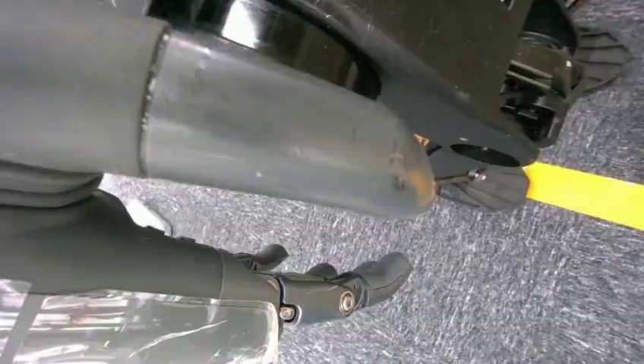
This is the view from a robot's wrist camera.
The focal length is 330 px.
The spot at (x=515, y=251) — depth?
580 mm.

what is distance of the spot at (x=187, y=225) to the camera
1112 mm.

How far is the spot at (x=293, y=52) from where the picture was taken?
115 mm.

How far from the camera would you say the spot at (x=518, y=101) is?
206 mm.

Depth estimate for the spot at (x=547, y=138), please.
204 mm.

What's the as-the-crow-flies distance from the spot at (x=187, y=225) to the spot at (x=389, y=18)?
1120 mm.

